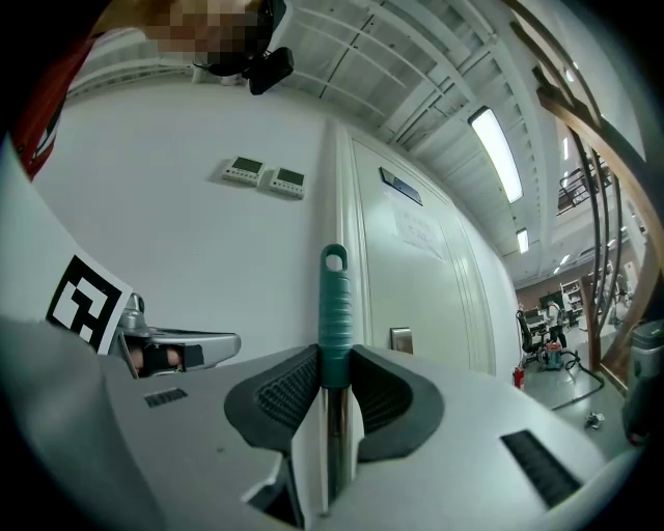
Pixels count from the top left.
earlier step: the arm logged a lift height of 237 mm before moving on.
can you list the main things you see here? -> gripper, tool, door, two wall controllers, ceiling lights, railing
Looking at this photo, is pixel x=269, y=222 or pixel x=356, y=187 farther from where the picture was taken? Answer in a sentence. -> Of pixel x=269, y=222 and pixel x=356, y=187, the camera is farther from pixel x=356, y=187.
i need the depth for pixel x=415, y=152
Tell me briefly. -> In camera coordinates, pixel x=415, y=152 has a depth of 101 centimeters.
How far is pixel x=335, y=131 beyond pixel x=315, y=328 as seen from the camera? Answer in a sentence. -> The depth gap between pixel x=315, y=328 and the farther pixel x=335, y=131 is 33 centimeters.
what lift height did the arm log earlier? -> 237 mm
Check if pixel x=400, y=325 is closer to camera than the teal grip at x=334, y=301. (yes/no) -> no
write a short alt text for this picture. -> a robot gripper holds a tool upright near a white wall and a closed door.
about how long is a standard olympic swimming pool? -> an olympic swimming pool is 50 meters long.
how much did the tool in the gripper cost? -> can't tell from the photo
